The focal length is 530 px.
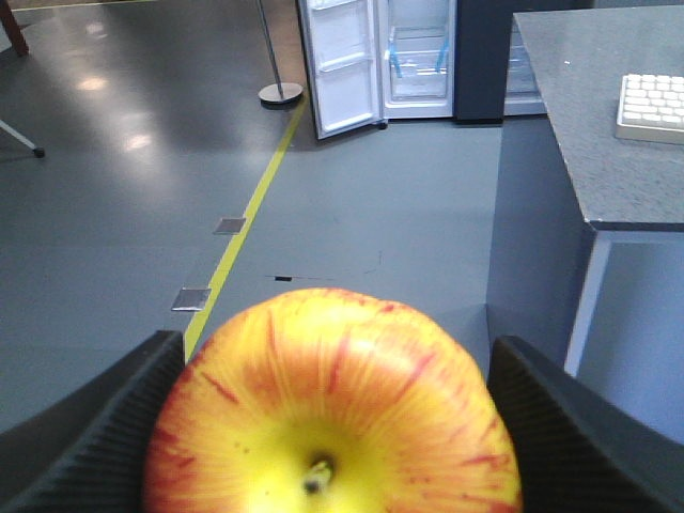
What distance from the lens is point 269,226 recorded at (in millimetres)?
2241

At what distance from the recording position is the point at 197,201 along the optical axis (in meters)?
2.452

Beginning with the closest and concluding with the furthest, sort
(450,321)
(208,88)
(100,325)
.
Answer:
(450,321), (100,325), (208,88)

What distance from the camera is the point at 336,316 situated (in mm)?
95

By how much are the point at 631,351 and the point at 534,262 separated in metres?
0.204

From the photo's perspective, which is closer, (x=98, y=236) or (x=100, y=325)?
(x=100, y=325)

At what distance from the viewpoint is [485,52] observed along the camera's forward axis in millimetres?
2501

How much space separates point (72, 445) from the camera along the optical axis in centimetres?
7.2

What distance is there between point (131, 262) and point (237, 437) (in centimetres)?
221.4

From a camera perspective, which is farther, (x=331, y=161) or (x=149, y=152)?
(x=149, y=152)

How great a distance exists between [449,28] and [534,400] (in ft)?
9.037

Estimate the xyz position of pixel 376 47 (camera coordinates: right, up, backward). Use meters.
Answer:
(0.171, 0.925, -2.543)

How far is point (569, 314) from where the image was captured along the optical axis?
0.717 m

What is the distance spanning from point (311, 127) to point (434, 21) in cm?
89.3

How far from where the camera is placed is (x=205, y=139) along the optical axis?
9.670 ft

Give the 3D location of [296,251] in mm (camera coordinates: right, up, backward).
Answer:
(-177, -47, -2087)

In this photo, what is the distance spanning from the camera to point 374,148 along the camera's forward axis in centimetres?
266.4

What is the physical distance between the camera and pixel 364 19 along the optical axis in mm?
2440

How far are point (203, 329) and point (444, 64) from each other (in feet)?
5.855

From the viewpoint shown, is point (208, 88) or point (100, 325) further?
point (208, 88)

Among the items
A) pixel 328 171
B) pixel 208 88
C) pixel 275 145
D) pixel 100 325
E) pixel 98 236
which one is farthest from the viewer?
pixel 208 88

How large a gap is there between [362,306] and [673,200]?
0.644 m

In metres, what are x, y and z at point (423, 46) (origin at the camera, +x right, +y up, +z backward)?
(0.433, 1.016, -2.779)
